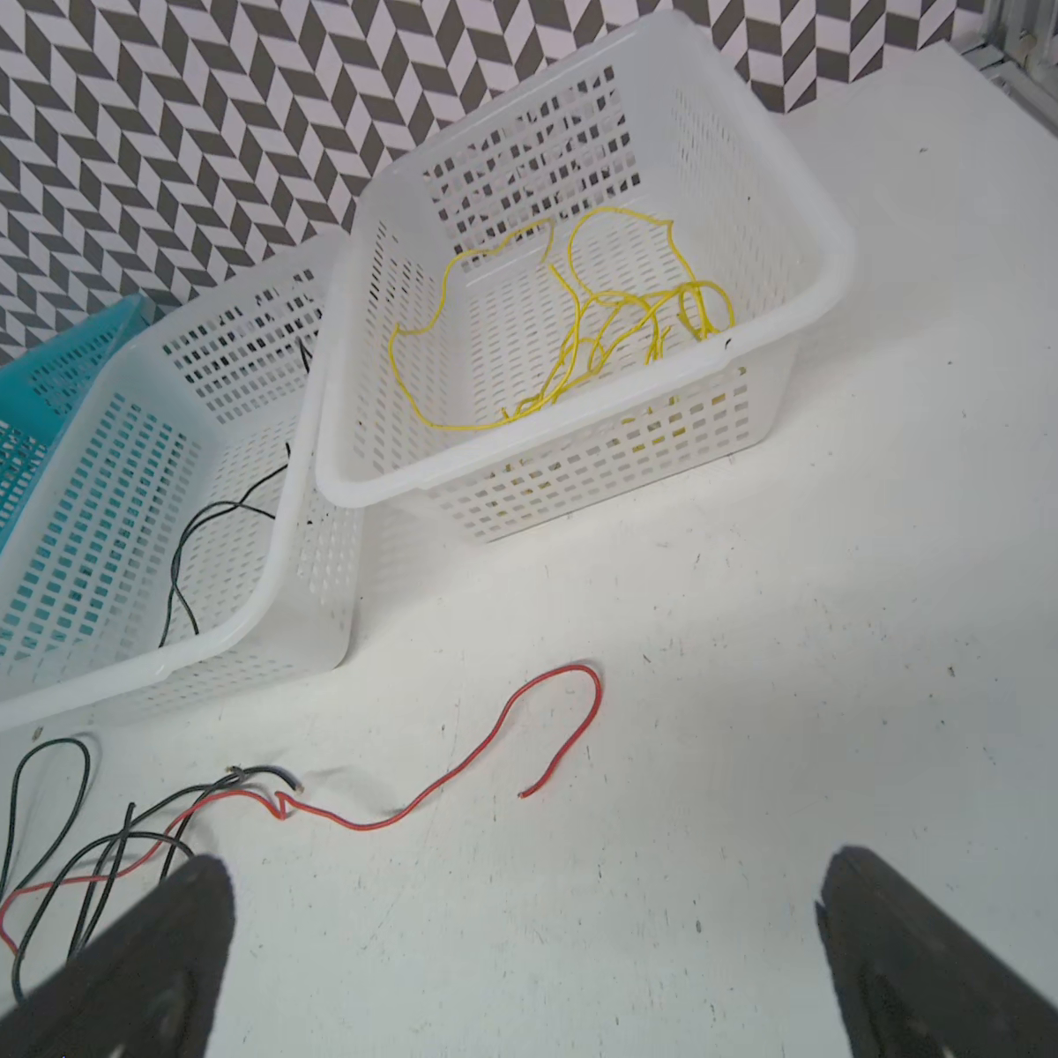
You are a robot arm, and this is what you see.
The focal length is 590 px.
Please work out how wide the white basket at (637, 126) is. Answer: 27.1 centimeters.
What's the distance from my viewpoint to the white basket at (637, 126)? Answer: 44.5 centimeters.
